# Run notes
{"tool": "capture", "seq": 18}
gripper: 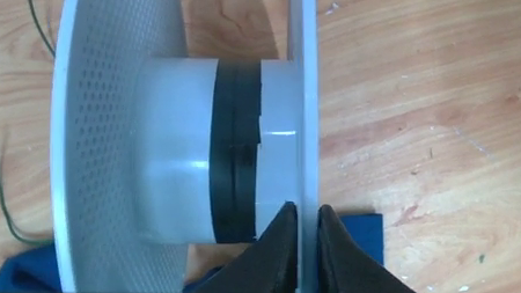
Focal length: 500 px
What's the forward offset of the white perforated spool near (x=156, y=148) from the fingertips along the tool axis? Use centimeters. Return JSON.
{"answer_cm": 2.9}
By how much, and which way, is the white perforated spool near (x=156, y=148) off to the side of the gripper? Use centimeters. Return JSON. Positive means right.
{"right_cm": -5.2}
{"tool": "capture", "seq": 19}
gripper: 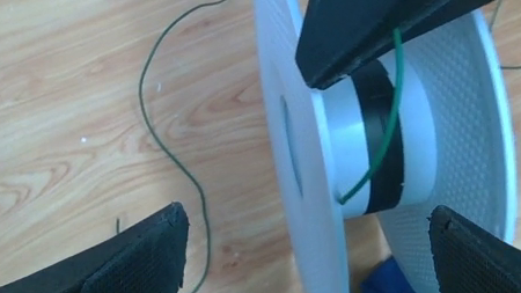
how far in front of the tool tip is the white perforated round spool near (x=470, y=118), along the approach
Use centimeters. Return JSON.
{"answer_cm": 5.4}
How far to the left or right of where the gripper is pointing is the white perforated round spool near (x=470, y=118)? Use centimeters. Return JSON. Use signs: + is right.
{"right_cm": 6.2}
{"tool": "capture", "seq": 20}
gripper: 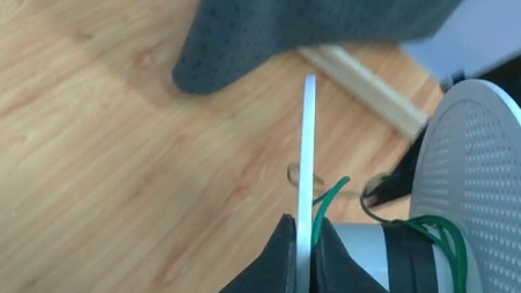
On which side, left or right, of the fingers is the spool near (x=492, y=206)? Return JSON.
{"answer": "right"}
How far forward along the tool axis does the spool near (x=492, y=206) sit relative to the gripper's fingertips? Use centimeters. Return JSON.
{"answer_cm": 0.8}
